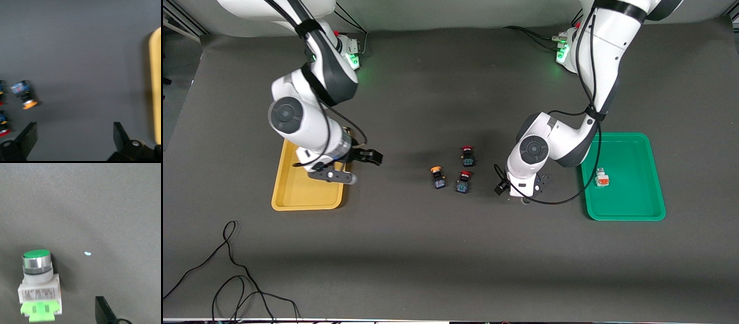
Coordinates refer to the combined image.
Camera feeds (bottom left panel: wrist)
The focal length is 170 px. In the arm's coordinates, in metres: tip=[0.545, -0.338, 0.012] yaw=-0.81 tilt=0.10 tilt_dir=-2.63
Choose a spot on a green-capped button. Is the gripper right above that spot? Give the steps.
Green-capped button: pixel (38, 285)
Spot straight below the gripper: (46, 307)
Offset right in the image ≈ -0.006 m
Offset up in the image ≈ 0.027 m
Image right, in the arm's axes = (cos(yaw), sin(yaw)) = (cos(-0.81), sin(-0.81)) = (0.689, -0.724)
Image up, in the arm's axes = (-sin(yaw), cos(yaw)) = (0.724, 0.689)
Move = offset right × image right + offset up × image up = -0.006 × (0.689, -0.724) + 0.027 × (0.724, 0.689) = (0.015, 0.023) m
Target = tip + move = (0.545, -0.338) + (0.015, 0.023) = (0.560, -0.315) m
Length of the move = √(0.015² + 0.023²) = 0.027 m
Lined up (within 0.02 m)? 0.027 ≥ 0.02, so no
